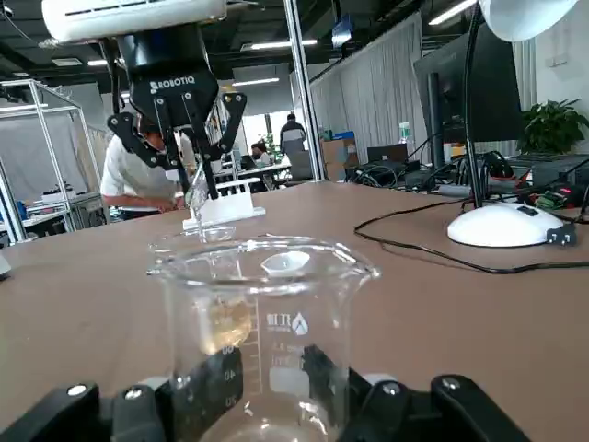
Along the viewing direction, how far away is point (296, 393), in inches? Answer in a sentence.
From the lens, point (296, 393) is about 4.7 inches away.
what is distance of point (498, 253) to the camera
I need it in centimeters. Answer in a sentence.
Seen from the camera, point (498, 253) lies at a depth of 42.2 centimeters.
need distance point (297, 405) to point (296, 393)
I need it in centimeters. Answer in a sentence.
The actual distance between point (297, 405) and point (296, 393) is close to 0.4 centimeters.
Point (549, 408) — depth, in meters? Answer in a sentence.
Along the camera's viewing axis, point (549, 408) is 0.197 meters out.
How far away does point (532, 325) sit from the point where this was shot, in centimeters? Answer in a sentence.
The estimated depth of point (532, 325) from the camera is 27.4 centimeters.
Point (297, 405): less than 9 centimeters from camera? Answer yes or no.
no
